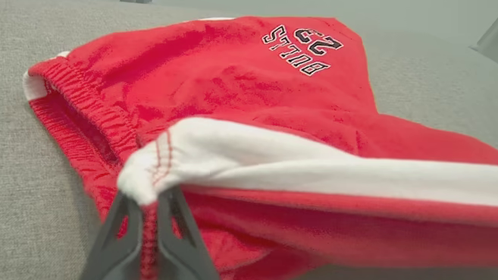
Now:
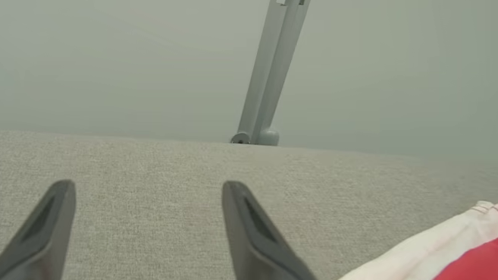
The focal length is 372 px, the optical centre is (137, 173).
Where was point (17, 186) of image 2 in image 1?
out of view
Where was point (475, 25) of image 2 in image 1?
out of view
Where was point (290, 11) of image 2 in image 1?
out of view
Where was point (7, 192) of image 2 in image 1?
out of view
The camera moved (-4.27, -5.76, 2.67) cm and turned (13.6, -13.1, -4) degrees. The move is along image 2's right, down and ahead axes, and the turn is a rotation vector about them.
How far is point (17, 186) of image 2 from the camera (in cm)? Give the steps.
In image 1: out of view, so can't triangulate
Depth by eye ~ 28.0 cm
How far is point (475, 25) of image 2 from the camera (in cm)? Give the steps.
In image 1: out of view, so can't triangulate
Depth by eye ~ 60.2 cm
